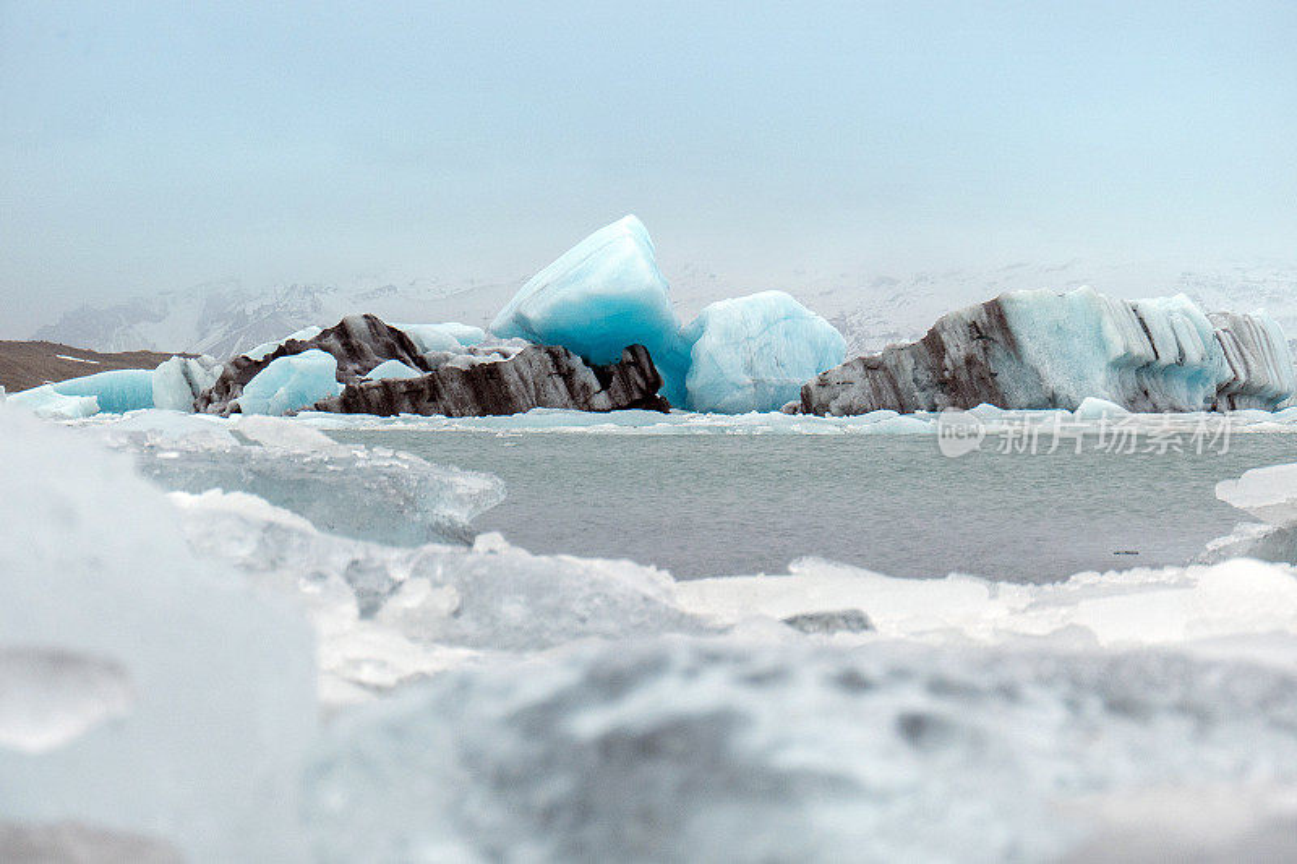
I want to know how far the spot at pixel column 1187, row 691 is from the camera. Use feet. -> The camera is 10.5 feet from the spot at pixel column 1187, row 691.
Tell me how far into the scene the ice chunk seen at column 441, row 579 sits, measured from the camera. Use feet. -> 12.6 feet or so.
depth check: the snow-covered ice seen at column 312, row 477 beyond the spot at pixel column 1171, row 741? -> Yes.
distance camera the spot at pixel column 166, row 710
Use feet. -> Around 10.3 feet.
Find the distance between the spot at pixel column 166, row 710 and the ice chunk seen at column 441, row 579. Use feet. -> About 3.0 feet apart.
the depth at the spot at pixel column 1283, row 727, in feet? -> It's about 10.4 feet away.
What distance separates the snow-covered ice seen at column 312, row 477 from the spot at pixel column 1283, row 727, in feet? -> Estimated: 10.6 feet.
